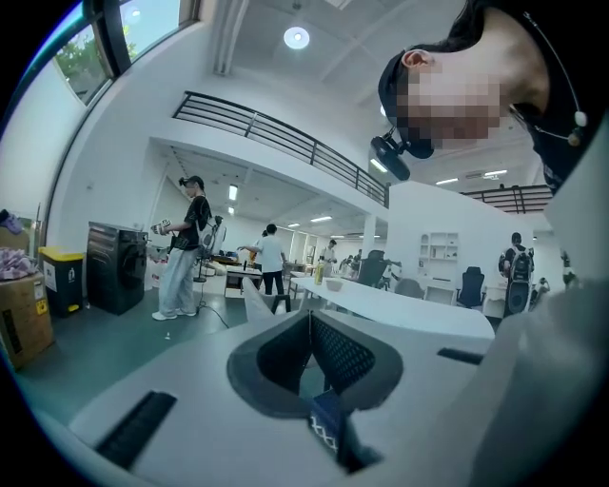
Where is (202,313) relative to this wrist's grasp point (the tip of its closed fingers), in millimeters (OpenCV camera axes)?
(-1267, 814, 1300)

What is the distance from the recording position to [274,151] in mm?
2342

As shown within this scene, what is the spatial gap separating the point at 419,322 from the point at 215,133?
10.539ft

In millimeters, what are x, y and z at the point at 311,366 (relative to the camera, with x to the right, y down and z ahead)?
(24, 584, 547)

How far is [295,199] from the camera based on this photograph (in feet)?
13.355

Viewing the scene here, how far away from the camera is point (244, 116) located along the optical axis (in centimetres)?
214.6

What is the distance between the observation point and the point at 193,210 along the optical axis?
3.953 feet

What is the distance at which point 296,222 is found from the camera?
597.2 centimetres

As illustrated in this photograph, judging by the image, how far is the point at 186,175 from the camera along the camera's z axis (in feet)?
10.432

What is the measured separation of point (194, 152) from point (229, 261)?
4416mm

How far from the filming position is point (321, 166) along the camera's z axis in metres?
3.135

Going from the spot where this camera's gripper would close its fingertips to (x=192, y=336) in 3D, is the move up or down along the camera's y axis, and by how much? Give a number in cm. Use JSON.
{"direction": "down", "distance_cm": 81.1}

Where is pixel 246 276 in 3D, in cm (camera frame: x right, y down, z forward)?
(-94.2, 54.7, 215.0)

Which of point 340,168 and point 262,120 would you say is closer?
point 262,120

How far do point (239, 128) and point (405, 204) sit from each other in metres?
4.527

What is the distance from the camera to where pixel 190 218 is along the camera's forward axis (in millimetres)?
1190

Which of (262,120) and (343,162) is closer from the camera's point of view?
(262,120)

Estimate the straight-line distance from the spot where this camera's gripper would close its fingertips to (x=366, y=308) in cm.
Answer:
61.1

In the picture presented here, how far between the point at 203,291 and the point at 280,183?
282.4 cm

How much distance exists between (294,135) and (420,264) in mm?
4230

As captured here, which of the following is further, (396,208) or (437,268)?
(396,208)

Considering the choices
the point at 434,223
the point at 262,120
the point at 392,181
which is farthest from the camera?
the point at 392,181

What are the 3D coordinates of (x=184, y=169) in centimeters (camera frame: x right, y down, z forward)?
(-321.9, -190.3, 287.5)

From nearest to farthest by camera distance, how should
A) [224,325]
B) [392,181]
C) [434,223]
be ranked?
[224,325], [434,223], [392,181]

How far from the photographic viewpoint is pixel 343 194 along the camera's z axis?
3.180 meters

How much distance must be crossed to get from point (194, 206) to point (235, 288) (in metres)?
1.515

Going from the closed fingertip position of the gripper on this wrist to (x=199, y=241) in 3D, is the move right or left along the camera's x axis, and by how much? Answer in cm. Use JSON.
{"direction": "left", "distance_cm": 114.1}
